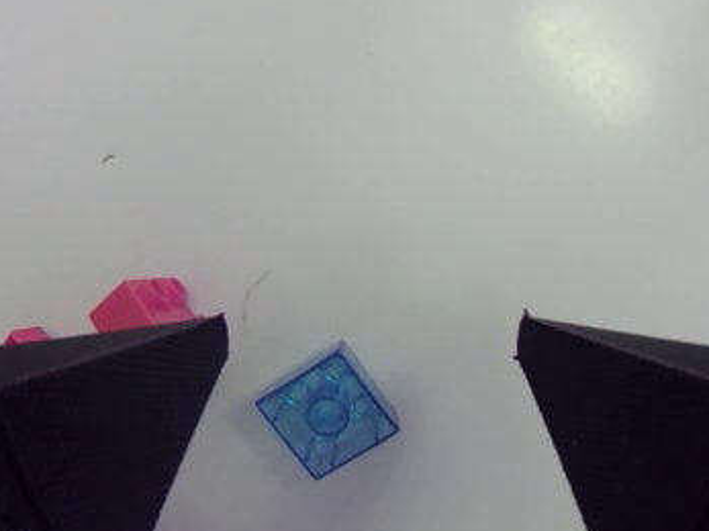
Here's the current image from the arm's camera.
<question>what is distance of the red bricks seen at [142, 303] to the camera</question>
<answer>12.7 cm</answer>
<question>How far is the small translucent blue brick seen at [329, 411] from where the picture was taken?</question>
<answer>13.5 cm</answer>
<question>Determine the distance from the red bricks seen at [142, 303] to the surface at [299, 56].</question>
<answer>10.1 cm</answer>
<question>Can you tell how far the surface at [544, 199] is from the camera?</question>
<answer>15.2 cm</answer>
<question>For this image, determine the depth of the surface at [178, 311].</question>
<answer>14.4 cm</answer>
